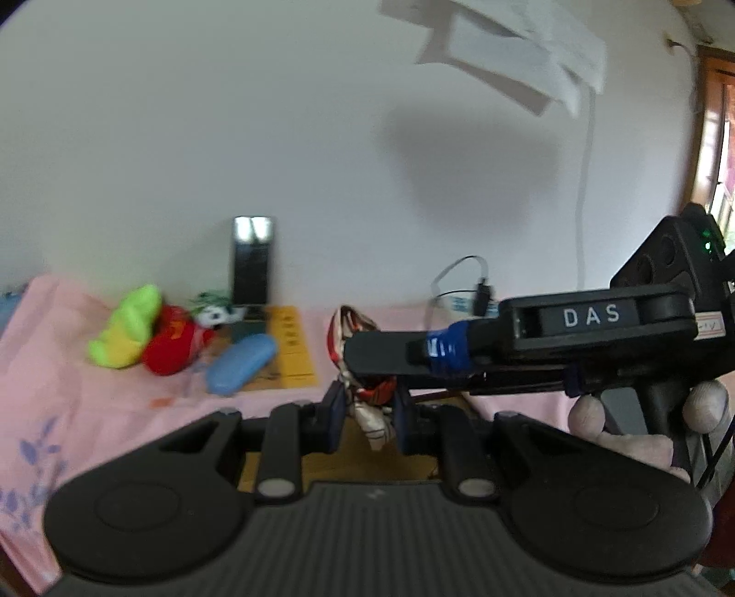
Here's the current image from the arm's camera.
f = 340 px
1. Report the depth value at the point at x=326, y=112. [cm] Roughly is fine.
That's 54cm.
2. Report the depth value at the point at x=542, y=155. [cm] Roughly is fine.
That's 72cm.
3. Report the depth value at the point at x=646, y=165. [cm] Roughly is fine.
That's 83cm.
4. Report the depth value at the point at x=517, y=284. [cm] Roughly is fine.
That's 89cm.
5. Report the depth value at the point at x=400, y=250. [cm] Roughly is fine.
That's 73cm.
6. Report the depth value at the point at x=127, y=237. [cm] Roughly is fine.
That's 53cm.
